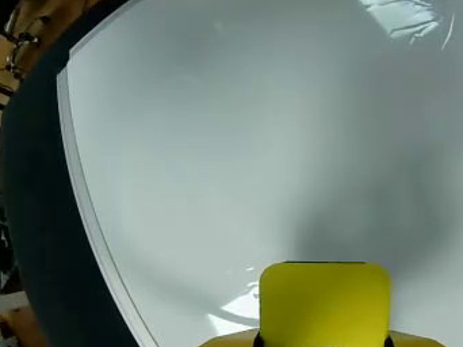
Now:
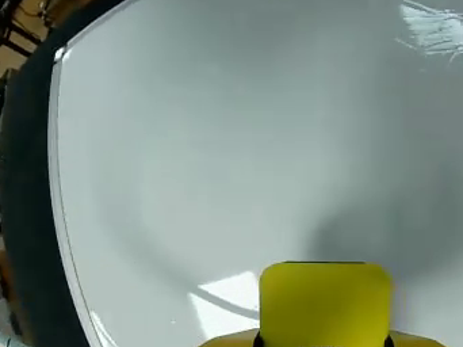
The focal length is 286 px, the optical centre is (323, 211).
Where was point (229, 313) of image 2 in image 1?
hidden
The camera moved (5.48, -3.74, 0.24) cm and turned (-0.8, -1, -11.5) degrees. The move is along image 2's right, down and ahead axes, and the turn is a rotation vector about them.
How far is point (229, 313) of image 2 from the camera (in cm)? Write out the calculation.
Same point in image 1: hidden, so can't triangulate
Estimated depth ≈ 17.0 cm
